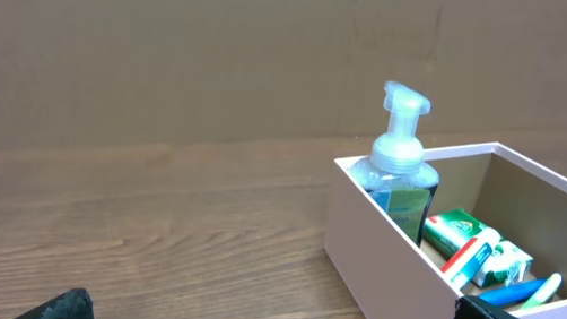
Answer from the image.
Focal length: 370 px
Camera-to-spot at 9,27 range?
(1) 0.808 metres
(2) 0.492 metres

2

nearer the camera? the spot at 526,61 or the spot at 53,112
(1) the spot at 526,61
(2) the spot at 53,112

2

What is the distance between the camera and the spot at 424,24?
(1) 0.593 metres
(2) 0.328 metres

1

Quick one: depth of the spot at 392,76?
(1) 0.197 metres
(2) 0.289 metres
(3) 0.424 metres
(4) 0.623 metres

4

